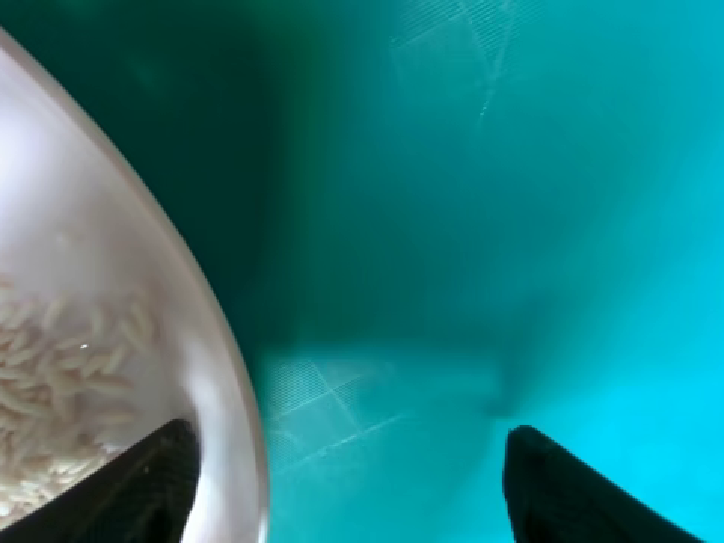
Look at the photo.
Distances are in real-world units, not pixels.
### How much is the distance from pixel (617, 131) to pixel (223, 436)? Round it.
roughly 9 centimetres

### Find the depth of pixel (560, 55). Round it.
roughly 8 centimetres

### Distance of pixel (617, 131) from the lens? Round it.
roughly 9 centimetres

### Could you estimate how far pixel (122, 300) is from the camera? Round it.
roughly 8 centimetres

